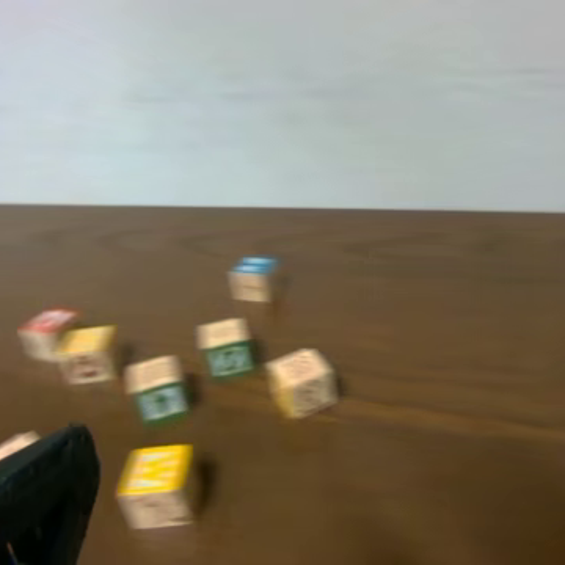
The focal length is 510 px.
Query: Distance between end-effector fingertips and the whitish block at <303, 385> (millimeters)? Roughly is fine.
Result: 232 millimetres.
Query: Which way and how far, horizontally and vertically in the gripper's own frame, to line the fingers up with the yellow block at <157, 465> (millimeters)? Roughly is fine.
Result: 99 millimetres left, 134 millimetres down.
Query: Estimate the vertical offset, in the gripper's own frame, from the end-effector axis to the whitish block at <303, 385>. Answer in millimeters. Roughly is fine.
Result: 124 millimetres down.
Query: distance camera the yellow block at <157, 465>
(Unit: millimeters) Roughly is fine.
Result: 275 millimetres.
